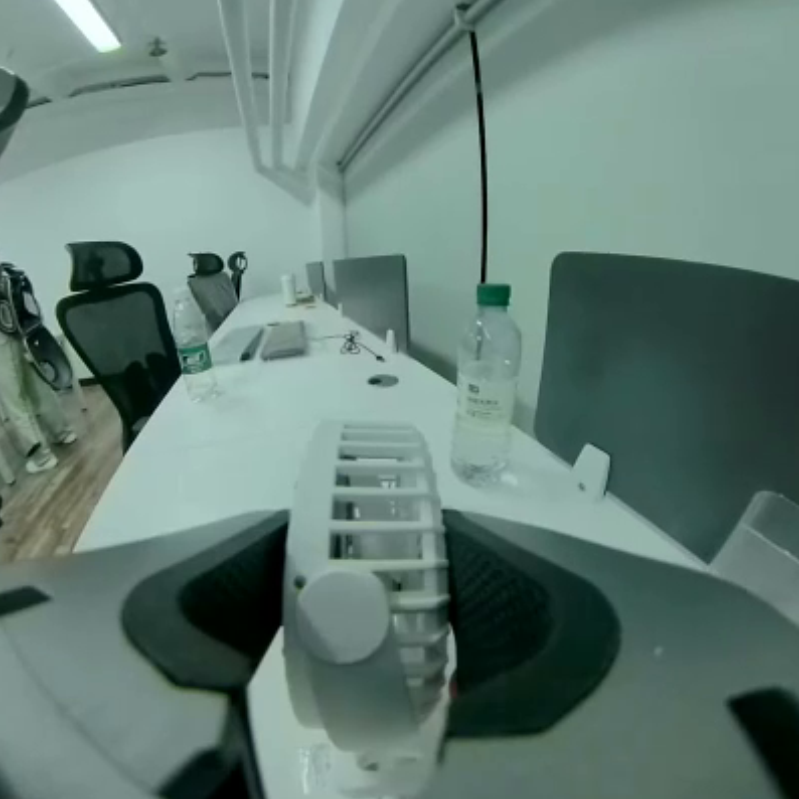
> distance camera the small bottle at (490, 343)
27.6 cm from the camera.
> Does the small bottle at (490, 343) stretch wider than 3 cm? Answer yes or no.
Yes.
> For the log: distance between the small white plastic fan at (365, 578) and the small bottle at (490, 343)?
Just about 24.8 cm.
